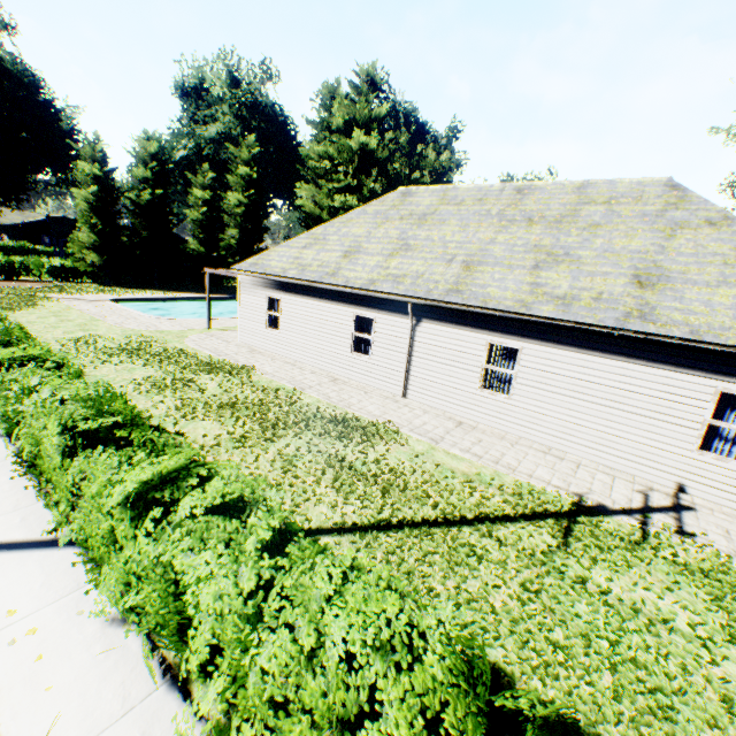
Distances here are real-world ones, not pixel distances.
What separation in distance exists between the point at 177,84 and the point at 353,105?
76.8 ft

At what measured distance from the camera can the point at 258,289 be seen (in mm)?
16562

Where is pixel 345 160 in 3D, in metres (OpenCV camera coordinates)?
(-2.49, -23.02, 40.81)

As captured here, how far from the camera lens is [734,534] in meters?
7.11

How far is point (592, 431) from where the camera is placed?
934 cm

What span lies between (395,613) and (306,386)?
1029 centimetres

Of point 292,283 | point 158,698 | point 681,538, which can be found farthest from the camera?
point 292,283

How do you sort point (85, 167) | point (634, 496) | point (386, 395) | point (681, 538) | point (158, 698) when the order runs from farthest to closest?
1. point (85, 167)
2. point (386, 395)
3. point (634, 496)
4. point (681, 538)
5. point (158, 698)

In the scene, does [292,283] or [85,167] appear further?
[85,167]

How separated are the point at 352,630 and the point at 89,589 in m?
3.81

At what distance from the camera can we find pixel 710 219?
9.84 meters

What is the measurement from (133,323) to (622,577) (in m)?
22.0

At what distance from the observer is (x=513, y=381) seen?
10336mm

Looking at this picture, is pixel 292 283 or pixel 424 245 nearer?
pixel 424 245

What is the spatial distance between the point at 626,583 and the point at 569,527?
1212 mm

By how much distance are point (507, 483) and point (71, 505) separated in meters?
7.77

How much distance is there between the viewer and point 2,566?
15.3 ft

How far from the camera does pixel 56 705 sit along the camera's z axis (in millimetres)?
3354

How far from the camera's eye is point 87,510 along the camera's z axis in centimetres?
468

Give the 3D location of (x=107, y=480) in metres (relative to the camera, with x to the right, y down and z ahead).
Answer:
(-3.01, 1.29, 4.25)

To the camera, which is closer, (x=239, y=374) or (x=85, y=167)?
(x=239, y=374)

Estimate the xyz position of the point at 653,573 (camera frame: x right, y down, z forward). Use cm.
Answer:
(457, 328, 588)

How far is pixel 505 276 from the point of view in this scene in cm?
1084
